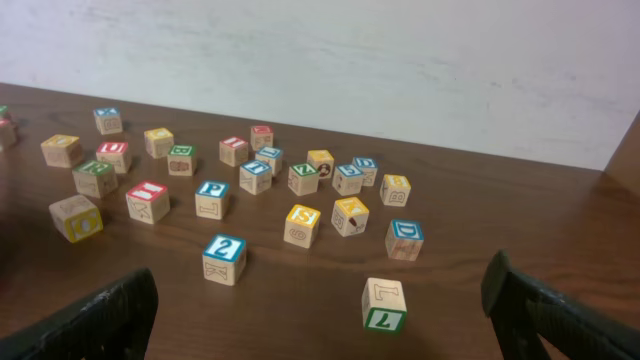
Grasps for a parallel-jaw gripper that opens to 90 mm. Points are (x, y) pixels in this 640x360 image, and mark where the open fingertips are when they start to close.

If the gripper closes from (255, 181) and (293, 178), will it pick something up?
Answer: No

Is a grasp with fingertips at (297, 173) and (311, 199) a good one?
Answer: Yes

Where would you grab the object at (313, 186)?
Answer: [[278, 188], [325, 183]]

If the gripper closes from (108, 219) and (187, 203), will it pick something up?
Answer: Yes

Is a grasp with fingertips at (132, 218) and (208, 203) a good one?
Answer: No

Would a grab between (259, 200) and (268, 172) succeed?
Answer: No

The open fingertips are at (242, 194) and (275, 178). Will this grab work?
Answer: Yes

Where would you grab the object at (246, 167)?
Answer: [[233, 177], [278, 189]]

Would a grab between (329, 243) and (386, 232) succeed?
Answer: No

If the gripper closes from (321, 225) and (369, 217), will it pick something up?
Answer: Yes

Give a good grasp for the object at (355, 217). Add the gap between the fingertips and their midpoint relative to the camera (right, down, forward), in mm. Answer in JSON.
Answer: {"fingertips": [[324, 228], [370, 219]], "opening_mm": 62, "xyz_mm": [36, 52, 377]}

